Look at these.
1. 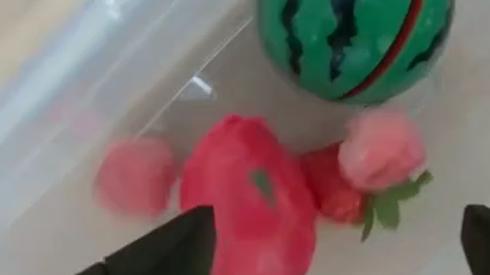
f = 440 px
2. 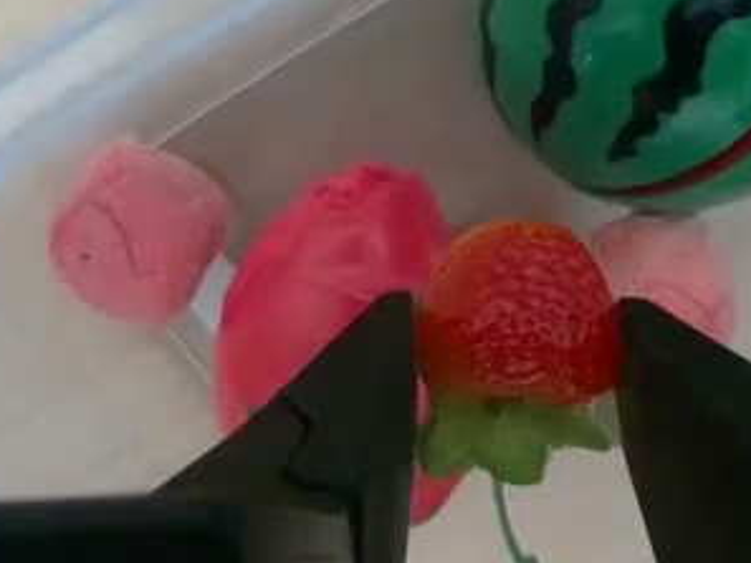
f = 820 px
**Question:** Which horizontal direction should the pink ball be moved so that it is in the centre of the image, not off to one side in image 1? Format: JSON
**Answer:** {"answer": "left"}

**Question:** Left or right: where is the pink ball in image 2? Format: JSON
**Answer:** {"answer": "left"}

